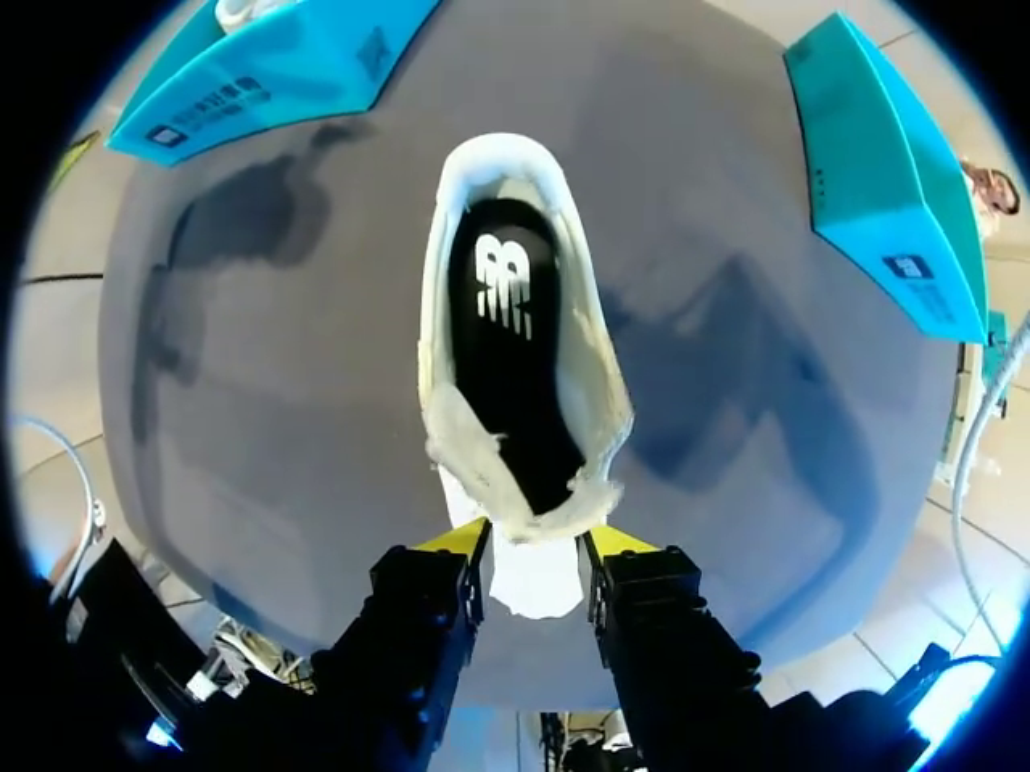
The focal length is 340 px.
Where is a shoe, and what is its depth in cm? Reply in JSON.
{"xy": [491, 357], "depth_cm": 18.7}
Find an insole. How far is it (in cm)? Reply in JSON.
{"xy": [502, 277], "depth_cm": 17.6}
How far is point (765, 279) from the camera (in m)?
0.224
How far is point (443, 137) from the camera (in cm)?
19.0
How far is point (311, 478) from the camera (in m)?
0.233
